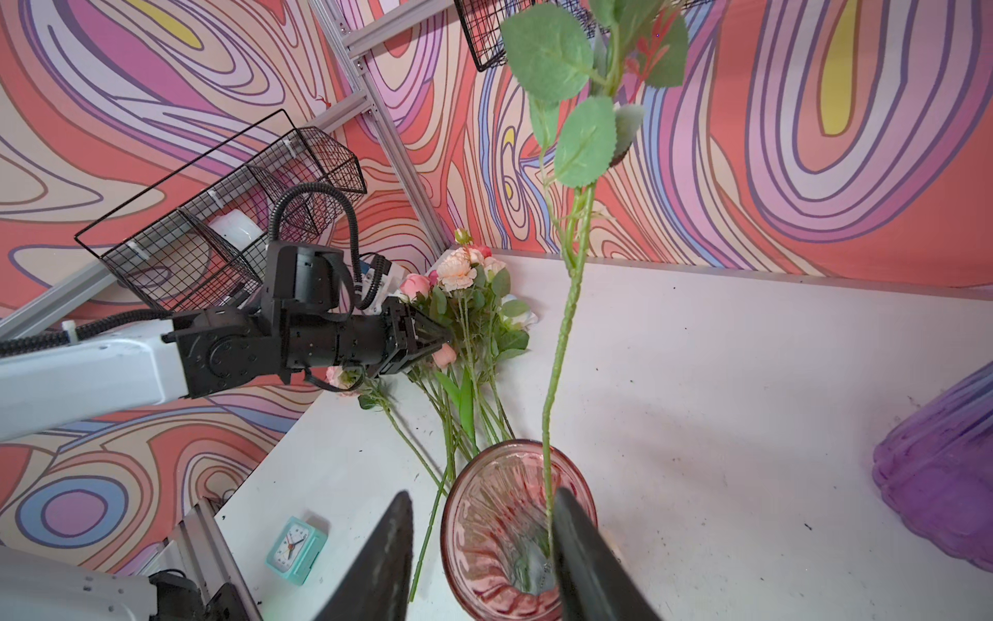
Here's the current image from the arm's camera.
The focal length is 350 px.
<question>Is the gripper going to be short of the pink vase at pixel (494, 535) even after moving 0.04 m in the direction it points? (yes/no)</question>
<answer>Yes.</answer>
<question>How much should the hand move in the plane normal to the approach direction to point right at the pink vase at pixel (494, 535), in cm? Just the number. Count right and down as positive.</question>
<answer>(+1.5, +15.4)</answer>
